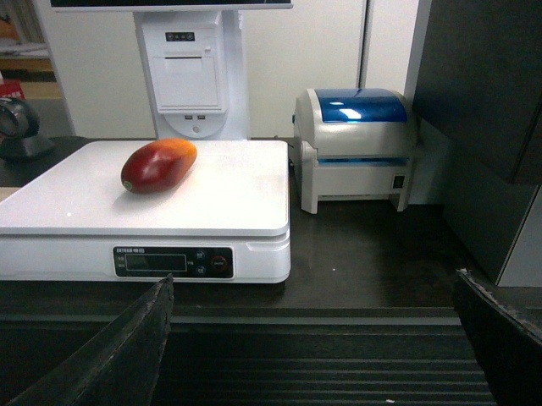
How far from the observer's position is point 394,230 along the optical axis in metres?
0.52

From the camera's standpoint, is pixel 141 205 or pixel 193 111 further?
pixel 193 111

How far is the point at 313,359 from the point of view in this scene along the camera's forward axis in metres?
0.42

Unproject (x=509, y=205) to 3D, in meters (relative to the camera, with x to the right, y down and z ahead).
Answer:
(0.252, -0.005, 0.373)

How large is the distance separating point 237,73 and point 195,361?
482 millimetres

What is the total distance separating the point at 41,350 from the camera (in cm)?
40.9

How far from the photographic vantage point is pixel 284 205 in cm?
40.4

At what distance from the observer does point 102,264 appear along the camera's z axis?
0.38 meters

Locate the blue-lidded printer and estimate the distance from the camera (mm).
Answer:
(356,144), 494 mm

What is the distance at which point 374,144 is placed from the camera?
1.619 feet

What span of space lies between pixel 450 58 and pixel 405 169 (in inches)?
6.54

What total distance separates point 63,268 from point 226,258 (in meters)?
0.18

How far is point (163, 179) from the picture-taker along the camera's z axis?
1.326 feet

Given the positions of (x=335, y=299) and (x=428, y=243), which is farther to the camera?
(x=428, y=243)

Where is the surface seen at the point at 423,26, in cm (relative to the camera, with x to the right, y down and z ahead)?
(20.0, -25.3, 47.1)

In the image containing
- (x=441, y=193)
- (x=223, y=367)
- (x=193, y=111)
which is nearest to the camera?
(x=223, y=367)

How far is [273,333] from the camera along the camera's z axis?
15.80 inches

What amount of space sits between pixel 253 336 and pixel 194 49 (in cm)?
46.0
